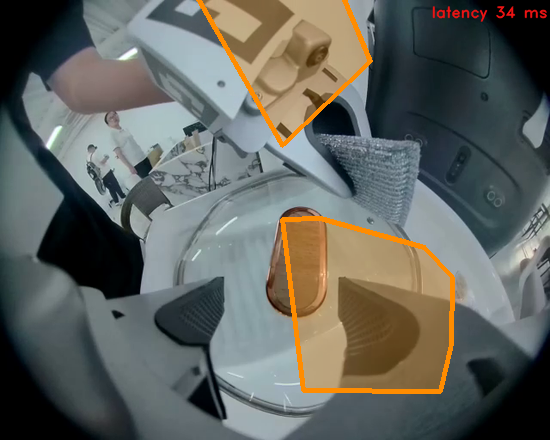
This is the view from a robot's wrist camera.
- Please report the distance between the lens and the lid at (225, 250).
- 184 mm
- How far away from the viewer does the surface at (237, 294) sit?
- 149 mm
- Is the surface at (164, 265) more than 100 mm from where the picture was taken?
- Yes
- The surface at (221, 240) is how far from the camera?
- 192 mm
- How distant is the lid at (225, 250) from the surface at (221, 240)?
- 19 mm
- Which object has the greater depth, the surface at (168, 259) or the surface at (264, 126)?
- The surface at (168, 259)
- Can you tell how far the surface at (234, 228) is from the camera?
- 203 mm
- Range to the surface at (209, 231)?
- 191 mm
